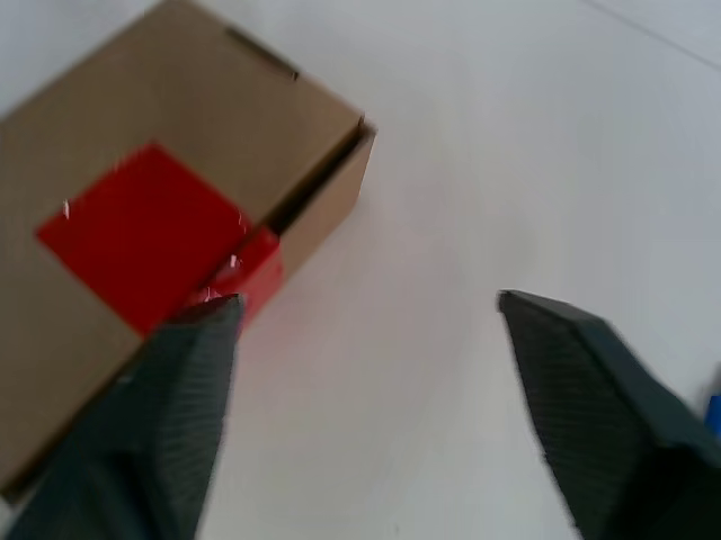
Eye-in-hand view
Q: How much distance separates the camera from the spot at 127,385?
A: 2.4 inches or so.
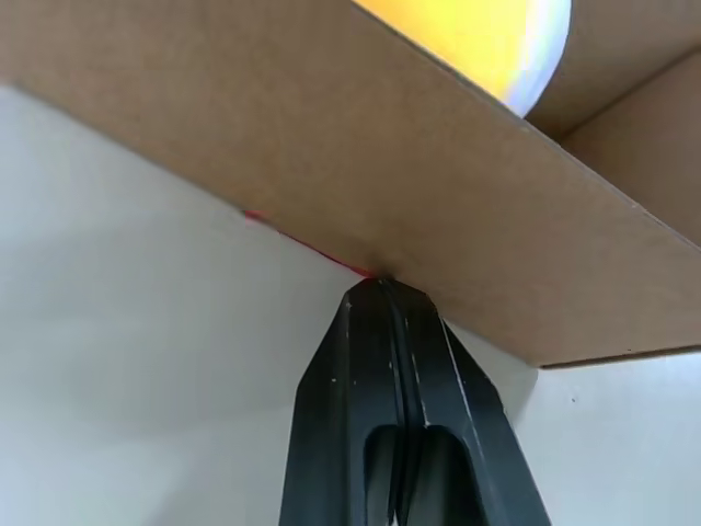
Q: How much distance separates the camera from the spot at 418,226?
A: 3.0 inches or so.
